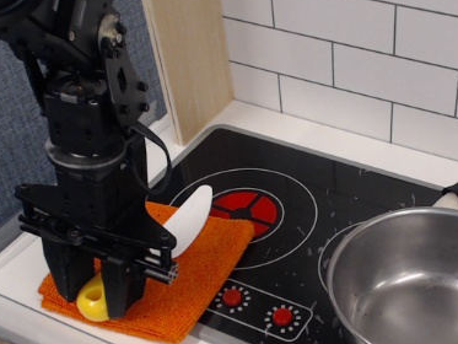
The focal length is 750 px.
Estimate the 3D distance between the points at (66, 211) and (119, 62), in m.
0.10
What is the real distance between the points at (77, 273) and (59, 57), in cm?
15.4
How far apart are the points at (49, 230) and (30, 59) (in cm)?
10.7
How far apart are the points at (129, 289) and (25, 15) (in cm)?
18.4
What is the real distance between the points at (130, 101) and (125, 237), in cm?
7.4
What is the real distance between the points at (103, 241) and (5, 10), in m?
0.18
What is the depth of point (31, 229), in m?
0.44
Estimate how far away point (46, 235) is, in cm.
42.6
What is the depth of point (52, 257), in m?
0.43
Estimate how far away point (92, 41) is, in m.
0.33
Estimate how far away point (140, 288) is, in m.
0.46
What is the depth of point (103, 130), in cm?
37.6
